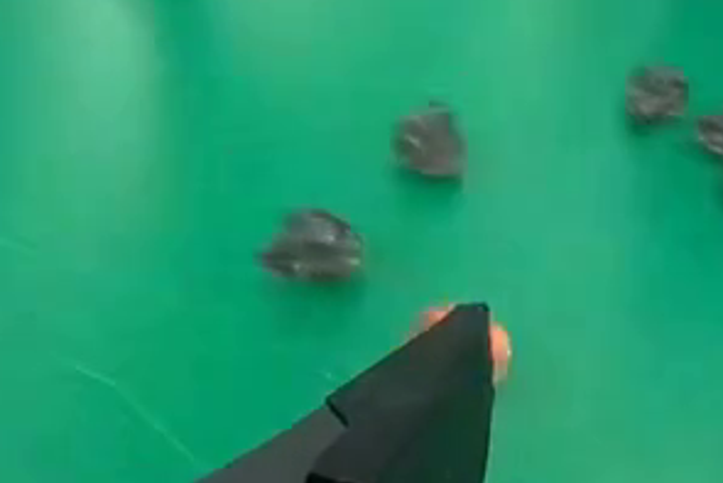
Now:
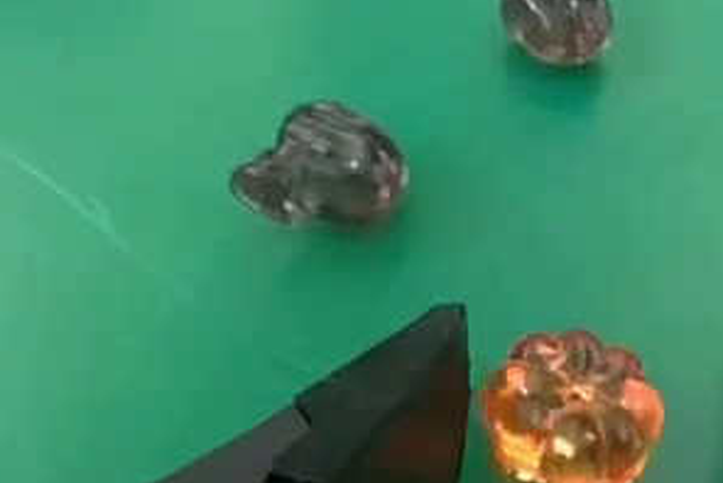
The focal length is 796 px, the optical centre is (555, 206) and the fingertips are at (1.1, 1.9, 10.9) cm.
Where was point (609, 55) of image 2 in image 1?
[464, 165]
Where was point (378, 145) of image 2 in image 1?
[345, 229]
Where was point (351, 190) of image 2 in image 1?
[332, 257]
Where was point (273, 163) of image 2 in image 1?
[283, 244]
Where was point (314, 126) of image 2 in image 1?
[306, 220]
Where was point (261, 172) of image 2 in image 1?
[274, 251]
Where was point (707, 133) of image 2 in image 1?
[530, 202]
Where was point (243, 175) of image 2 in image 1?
[262, 254]
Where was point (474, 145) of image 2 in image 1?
[391, 228]
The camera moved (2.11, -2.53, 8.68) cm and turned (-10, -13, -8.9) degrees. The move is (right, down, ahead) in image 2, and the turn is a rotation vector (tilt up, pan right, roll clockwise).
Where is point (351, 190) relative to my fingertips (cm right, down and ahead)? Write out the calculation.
In image 1: (332, 257)
Lens distortion: small
Corrected for the turn = (332, 257) rotated by (10, 13, 8.9) degrees = (523, 98)
Parallax in x = 523 − 351 = 172 px
Pixels from centre = 523 − 555 = -32 px
Depth = (focal length × move right − pixels from centre × move ahead) / parallax = (796 × 2.11 − (-32) × 8.68) / 172 = (1679.56 − (-277.76)) / 172 = 1957.32 / 172 = 11.4 cm
Right of the camera = (x − centre x) × depth / focal length = (351 − 555) × 11.4 / 796 = -2.9 cm
Down from the camera = (y − centre y) × depth / focal length = (190 − 206) × 11.4 / 796 = -0.2 cm
From the fingertips = (right, down, depth) − fingertips = (-2.9, -0.2, 11.4) − (1.1, 1.9, 10.9) = (-4.0, -2.1, 0.5) cm
Between the fingers? maybe
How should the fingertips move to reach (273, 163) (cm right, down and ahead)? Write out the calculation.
In image 1: (283, 244)
Lens distortion: small
Corrected for the turn = (283, 244) rotated by (10, 13, 8.9) degrees = (479, 79)
Parallax in x = 479 − 273 = 206 px
Pixels from centre = 479 − 555 = -76 px
Depth = (focal length × move right − pixels from centre × move ahead) / parallax = (796 × 2.11 − (-76) × 8.68) / 206 = (1679.56 − (-659.68)) / 206 = 2339.24 / 206 = 11.4 cm
Right of the camera = (x − centre x) × depth / focal length = (273 − 555) × 11.4 / 796 = -4.0 cm
Down from the camera = (y − centre y) × depth / focal length = (163 − 206) × 11.4 / 796 = -0.6 cm
From the fingertips = (right, down, depth) − fingertips = (-4.0, -0.6, 11.4) − (1.1, 1.9, 10.9) = (-5.1, -2.5, 0.5) cm
Between the fingers? no
